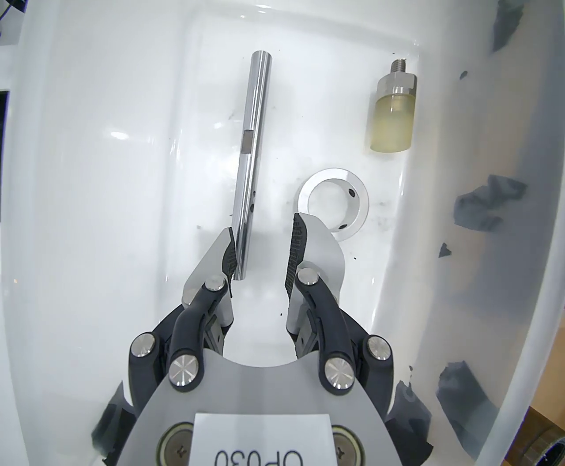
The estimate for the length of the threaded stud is 2.4 inches.
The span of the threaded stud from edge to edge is 1.0 inches.
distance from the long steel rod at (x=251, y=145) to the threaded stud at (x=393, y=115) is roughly 3.8 inches
